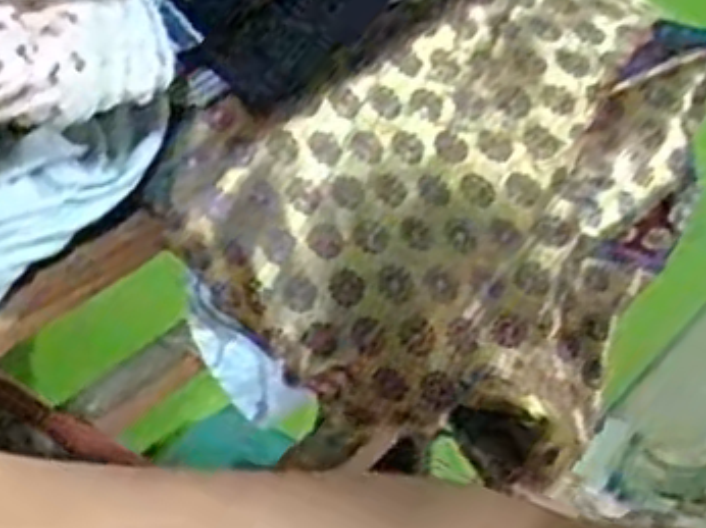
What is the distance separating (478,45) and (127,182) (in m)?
0.175

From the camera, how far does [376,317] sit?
51.5cm

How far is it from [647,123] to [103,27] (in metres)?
0.272

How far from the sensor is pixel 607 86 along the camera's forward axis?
0.579 m

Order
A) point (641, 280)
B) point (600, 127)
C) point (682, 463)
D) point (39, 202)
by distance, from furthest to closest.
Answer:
point (682, 463), point (641, 280), point (600, 127), point (39, 202)

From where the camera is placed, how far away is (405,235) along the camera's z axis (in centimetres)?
52.6

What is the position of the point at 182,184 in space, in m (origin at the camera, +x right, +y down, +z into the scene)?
(-0.074, -0.034, 0.539)

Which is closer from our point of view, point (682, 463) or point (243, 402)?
point (243, 402)

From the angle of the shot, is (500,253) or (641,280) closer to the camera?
(500,253)

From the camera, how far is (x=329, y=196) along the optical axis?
52.8 cm

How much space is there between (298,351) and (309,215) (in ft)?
0.189

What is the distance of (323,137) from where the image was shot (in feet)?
1.771

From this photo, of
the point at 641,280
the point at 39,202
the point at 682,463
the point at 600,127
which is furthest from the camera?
the point at 682,463

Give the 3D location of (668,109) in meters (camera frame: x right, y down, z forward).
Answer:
(0.148, -0.073, 0.595)

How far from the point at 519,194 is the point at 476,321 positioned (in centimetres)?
6.3

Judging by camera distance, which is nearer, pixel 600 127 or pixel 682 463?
pixel 600 127

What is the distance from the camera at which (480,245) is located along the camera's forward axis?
1.750ft

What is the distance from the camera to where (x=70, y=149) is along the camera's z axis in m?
0.509

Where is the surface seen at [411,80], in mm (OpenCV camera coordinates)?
(26, -82, 560)

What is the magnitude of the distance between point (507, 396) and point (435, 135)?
11.8 centimetres

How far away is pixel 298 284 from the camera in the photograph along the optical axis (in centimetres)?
51.7

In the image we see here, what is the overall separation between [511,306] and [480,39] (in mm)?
134

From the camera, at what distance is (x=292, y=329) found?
0.520 meters
